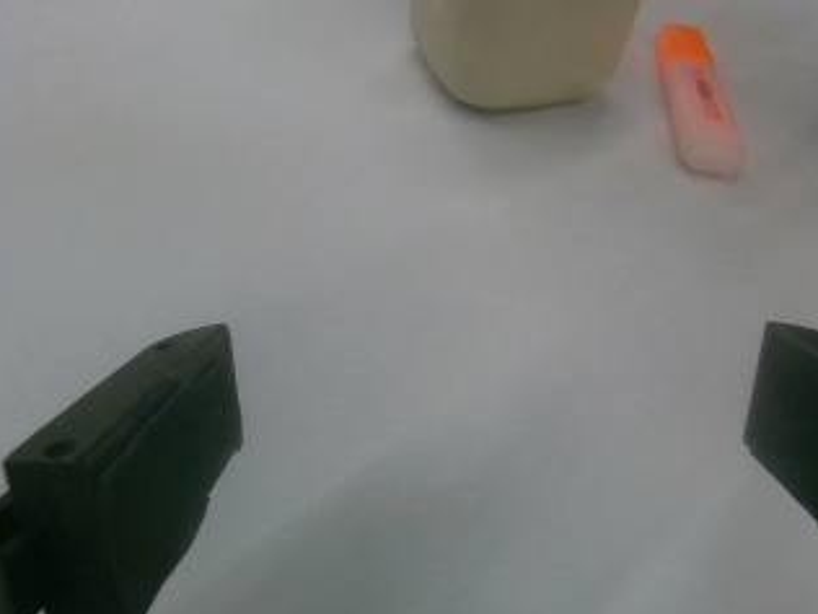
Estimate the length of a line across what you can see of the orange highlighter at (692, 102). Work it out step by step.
Real span ≈ 2.5 cm
Edge pixels: (668, 108), (724, 95)
Apparent span = √((724 - 668)² + (108 - 95)²) = 57 px
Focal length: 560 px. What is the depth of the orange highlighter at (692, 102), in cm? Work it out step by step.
Distance = focal length · real span / apparent span = 560 · 2.5 / 57 = 24.6 cm
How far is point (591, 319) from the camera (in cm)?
17.6
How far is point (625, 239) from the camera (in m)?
0.202
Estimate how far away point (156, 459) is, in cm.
6.9
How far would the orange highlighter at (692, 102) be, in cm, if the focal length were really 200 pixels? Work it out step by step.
Distance = focal length · real span / apparent span = 200 · 2.5 / 57 = 8.8 cm
